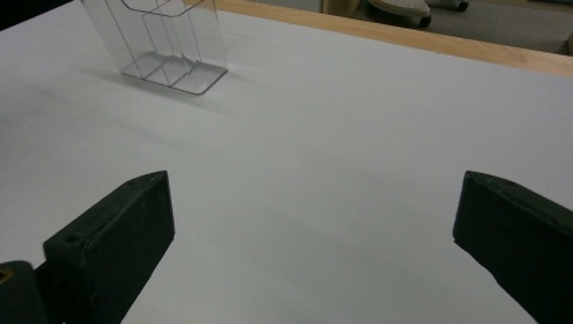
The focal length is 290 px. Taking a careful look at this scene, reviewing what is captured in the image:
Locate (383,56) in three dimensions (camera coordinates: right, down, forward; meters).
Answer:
(0.119, -0.130, 0.359)

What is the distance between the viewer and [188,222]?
8.55 inches

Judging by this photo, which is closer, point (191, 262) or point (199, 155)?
point (191, 262)

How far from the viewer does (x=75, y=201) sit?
9.19 inches

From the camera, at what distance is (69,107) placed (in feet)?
1.039

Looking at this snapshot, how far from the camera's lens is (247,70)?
0.349m

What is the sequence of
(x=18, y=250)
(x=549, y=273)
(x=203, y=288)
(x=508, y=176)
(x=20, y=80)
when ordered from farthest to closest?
(x=20, y=80) → (x=508, y=176) → (x=18, y=250) → (x=203, y=288) → (x=549, y=273)

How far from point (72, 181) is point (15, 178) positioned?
0.052 meters

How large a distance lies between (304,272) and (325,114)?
0.159 metres

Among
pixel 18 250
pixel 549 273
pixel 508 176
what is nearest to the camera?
pixel 549 273

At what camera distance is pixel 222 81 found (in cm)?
33.6

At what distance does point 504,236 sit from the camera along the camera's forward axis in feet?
0.245

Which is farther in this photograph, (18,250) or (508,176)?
(508,176)

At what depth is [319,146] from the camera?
0.863ft

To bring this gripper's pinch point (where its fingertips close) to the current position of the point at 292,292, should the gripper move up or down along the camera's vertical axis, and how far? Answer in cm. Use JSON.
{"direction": "down", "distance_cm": 7.5}

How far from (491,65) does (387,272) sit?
0.955 feet

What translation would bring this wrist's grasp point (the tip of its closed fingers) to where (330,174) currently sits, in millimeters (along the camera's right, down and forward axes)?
(28, 4, 129)

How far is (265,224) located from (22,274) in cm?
16.8

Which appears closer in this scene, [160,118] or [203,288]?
[203,288]

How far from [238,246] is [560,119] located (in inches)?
12.38

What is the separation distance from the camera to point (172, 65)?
302mm

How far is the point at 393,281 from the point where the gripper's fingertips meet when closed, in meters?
0.115

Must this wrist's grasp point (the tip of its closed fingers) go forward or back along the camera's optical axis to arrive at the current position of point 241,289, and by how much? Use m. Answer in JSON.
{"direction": "forward", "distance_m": 0.071}

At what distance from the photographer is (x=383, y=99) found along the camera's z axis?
0.996 feet

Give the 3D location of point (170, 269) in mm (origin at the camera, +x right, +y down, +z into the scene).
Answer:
(-76, 72, 194)

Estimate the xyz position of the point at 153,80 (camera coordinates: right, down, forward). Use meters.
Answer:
(-0.152, -0.093, 0.336)

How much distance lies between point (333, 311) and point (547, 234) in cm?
13.5
